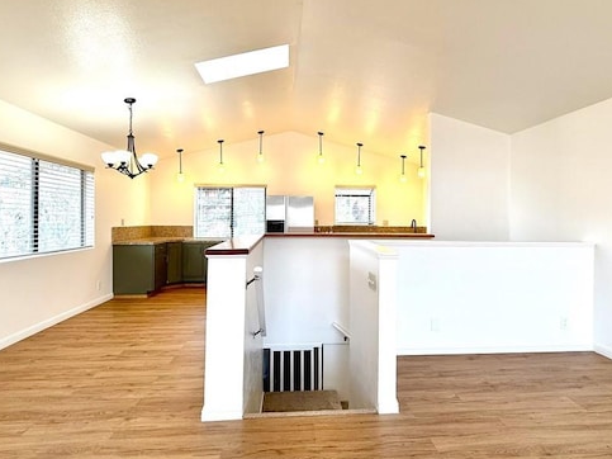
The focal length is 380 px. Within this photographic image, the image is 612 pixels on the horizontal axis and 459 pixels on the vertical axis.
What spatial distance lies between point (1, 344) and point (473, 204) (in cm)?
535

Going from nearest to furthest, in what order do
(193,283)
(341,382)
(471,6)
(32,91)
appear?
(471,6) < (32,91) < (341,382) < (193,283)

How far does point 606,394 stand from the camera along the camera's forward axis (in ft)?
8.83

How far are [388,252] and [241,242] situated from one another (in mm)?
1138

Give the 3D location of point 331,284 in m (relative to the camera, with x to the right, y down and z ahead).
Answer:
(0.28, 0.61, 4.28)

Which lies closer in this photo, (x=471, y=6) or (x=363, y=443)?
(x=363, y=443)

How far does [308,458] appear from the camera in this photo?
1.99m

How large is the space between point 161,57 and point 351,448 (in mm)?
3293

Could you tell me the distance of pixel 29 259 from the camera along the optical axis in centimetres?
402

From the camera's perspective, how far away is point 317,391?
4.29 m

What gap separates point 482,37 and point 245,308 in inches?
105

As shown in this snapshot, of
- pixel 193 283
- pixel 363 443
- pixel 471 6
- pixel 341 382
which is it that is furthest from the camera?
pixel 193 283

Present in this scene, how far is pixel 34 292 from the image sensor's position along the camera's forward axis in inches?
162

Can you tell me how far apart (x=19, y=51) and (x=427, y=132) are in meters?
4.32

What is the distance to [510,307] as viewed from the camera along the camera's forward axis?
3615 mm

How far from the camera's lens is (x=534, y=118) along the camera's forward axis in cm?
421

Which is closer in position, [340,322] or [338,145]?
[340,322]

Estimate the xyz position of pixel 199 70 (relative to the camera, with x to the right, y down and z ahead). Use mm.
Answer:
(-1054, -1584, 3799)

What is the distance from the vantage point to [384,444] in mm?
2101

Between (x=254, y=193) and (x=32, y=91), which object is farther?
(x=254, y=193)

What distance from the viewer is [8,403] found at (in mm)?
2597

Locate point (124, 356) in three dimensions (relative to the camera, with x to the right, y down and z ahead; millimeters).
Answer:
(-1602, 1123, 3471)

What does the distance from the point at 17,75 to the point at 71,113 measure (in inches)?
42.5
